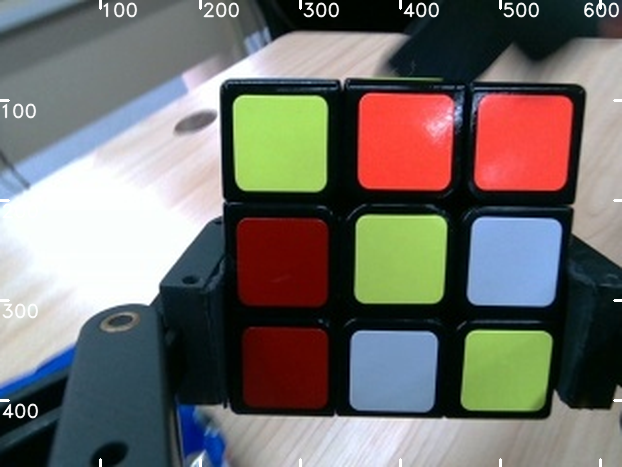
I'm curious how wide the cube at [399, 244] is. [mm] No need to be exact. 17 mm
